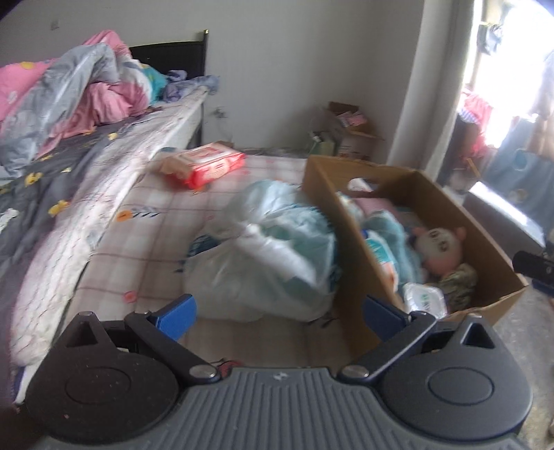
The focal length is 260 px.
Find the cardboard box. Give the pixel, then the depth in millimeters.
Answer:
[346,228], 316 millimeters

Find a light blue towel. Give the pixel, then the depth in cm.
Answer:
(391, 232), 41.1 cm

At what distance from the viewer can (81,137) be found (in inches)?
28.61

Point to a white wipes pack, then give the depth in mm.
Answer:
[424, 297], 297 mm

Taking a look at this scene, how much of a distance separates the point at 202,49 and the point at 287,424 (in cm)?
204.8

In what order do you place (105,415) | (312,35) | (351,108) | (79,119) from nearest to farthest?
1. (105,415)
2. (79,119)
3. (312,35)
4. (351,108)

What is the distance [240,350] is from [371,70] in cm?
218.9

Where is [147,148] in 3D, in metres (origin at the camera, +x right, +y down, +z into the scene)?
(-0.365, -0.239, 0.611)

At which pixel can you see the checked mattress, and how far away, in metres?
(162,221), 0.443 metres

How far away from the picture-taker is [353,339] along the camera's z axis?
11.44 inches

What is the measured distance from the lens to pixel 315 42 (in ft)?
5.111

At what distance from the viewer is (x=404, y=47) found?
1.247m

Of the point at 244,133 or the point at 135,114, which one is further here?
the point at 244,133

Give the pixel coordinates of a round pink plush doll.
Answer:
[438, 248]

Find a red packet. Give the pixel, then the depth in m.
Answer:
(207, 166), 0.543 m

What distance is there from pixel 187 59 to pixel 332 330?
6.415 feet

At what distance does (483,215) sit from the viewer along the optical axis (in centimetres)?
103.2

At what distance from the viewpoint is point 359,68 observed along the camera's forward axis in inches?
67.43

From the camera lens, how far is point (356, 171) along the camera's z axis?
51.2 cm

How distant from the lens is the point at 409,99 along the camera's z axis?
53.78 inches

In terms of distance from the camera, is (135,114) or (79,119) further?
(135,114)

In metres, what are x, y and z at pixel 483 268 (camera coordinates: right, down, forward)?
(0.357, 0.057, 0.348)

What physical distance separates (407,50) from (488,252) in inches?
63.73
